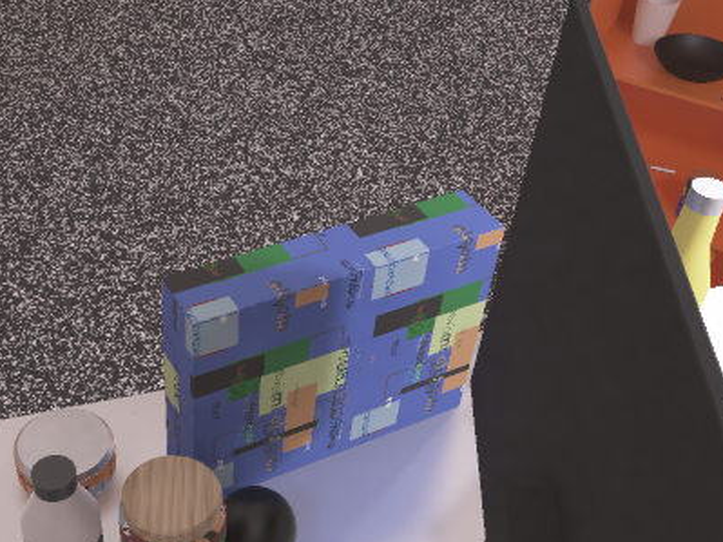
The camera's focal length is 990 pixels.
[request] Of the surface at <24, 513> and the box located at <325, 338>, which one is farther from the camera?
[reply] The box located at <325, 338>.
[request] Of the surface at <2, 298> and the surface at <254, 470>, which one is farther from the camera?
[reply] The surface at <2, 298>.
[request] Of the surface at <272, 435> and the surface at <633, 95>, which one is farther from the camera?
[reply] The surface at <633, 95>.
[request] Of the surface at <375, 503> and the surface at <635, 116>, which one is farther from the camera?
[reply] The surface at <635, 116>.
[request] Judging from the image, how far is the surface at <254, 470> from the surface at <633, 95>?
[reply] ~74.3 inches.
